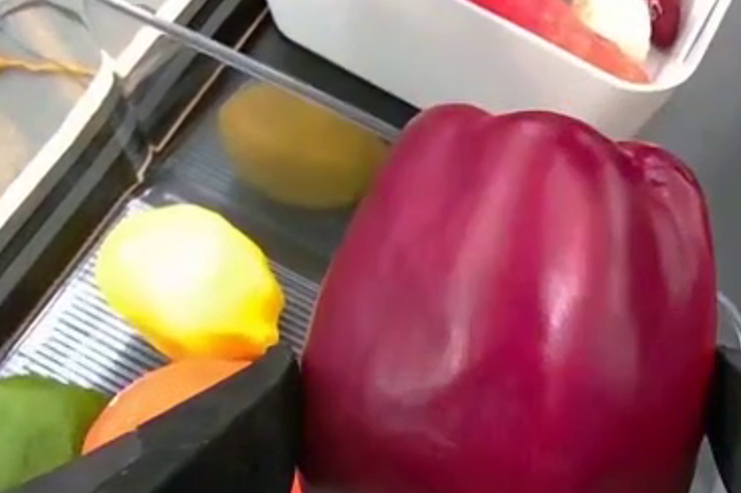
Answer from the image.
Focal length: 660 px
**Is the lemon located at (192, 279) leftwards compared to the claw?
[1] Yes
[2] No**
1

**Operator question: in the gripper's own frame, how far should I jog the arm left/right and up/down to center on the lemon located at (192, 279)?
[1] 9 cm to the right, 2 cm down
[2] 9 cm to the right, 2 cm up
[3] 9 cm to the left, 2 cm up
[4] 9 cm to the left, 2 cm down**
4

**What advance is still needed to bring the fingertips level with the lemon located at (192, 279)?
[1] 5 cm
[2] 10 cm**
2

